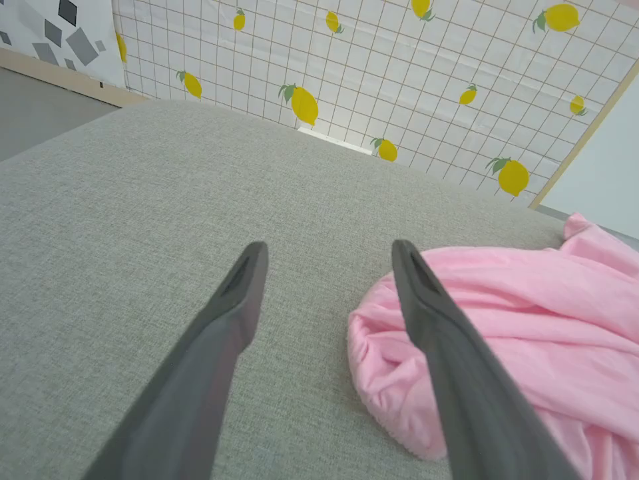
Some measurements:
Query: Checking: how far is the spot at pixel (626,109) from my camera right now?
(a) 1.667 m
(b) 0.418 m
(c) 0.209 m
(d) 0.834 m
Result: d
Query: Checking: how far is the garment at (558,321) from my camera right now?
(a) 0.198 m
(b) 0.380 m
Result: a
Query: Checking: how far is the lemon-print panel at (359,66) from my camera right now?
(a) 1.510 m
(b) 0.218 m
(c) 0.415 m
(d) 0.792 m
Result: d
